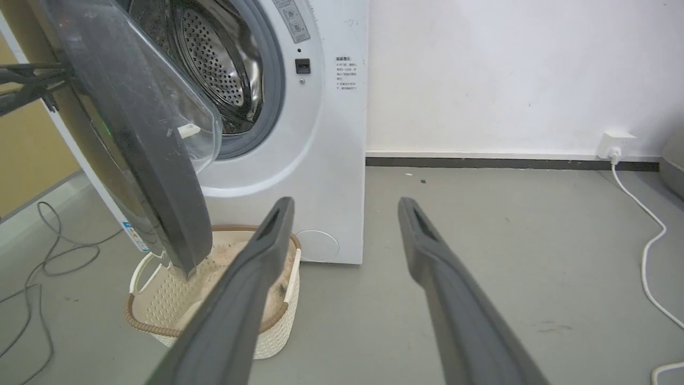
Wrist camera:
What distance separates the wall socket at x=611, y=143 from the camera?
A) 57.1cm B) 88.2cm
B) 88.2cm
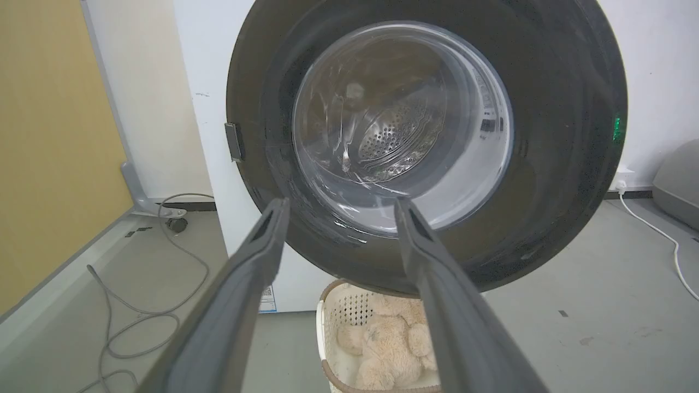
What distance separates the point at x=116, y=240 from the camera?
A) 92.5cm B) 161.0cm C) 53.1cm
A) 92.5cm
